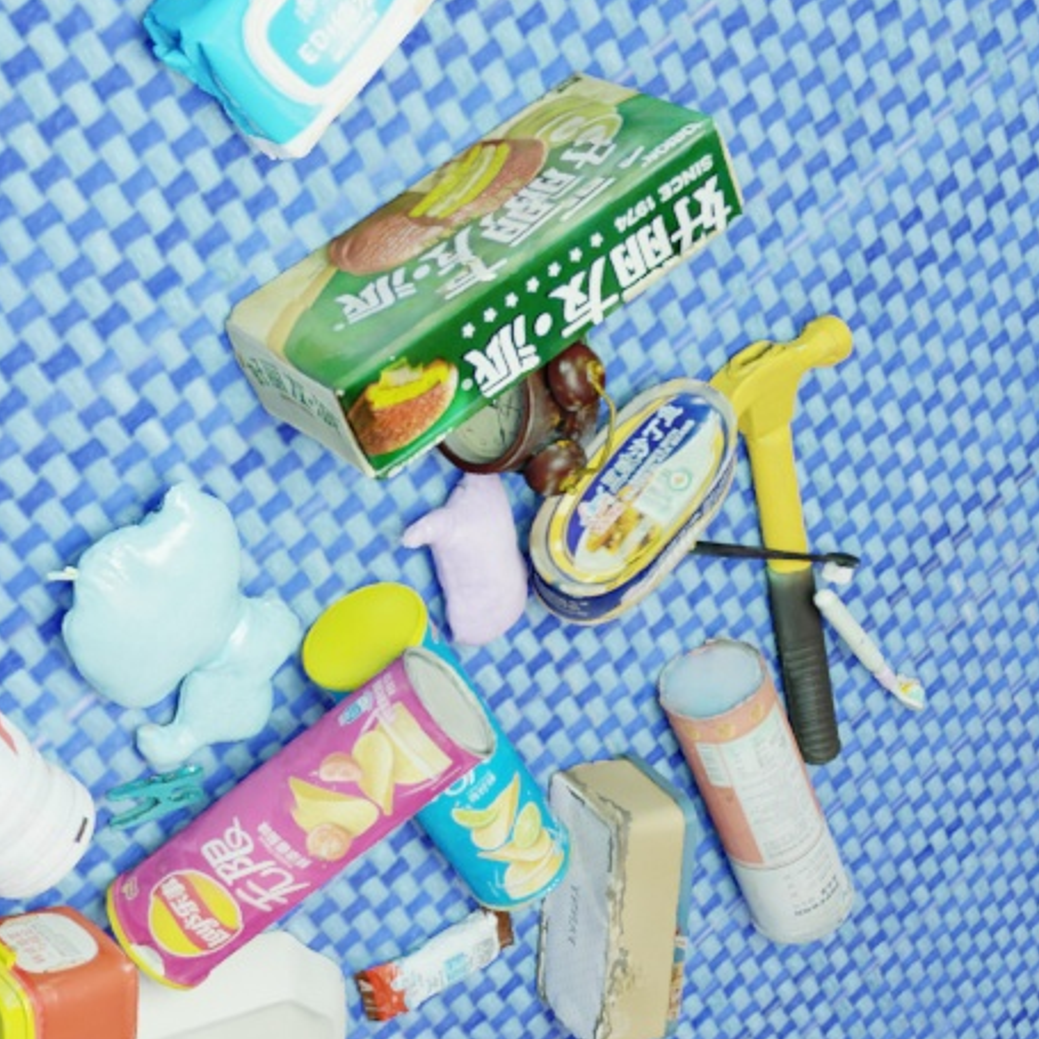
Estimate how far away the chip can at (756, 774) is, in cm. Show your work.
Opposite edges: (700, 646), (824, 938)
Physical size parallel to the image plane ≈ 20.0 cm
Size in the image = √((824 − 700)² + (938 − 646)²) = 317 px
Focal length ≈ 2100 px
Depth = focal length × physical size / size in the image = 2100 × 20.0 / 317 = 132.5 cm
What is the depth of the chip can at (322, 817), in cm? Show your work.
Opposite edges: (129, 952), (470, 685)
Physical size parallel to the image plane ≈ 22.1 cm
Size in the image = √((470 − 129)² + (952 − 685)²) = 433 px
Depth = focal length × physical size / size in the image = 2100 × 22.1 / 433 = 107.2 cm
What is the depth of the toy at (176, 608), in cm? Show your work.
Opposite edges: (111, 532), (258, 734)
Physical size parallel to the image plane ≈ 12.4 cm
Size in the image = √((258 − 111)² + (734 − 532)²) = 250 px
Depth = focal length × physical size / size in the image = 2100 × 12.4 / 250 = 104.2 cm
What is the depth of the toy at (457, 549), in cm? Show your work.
Opposite edges: (451, 490), (519, 619)
Physical size parallel to the image plane ≈ 7.9 cm
Size in the image = √((519 − 451)² + (619 − 490)²) = 146 px
Depth = focal length × physical size / size in the image = 2100 × 7.9 / 146 = 113.6 cm
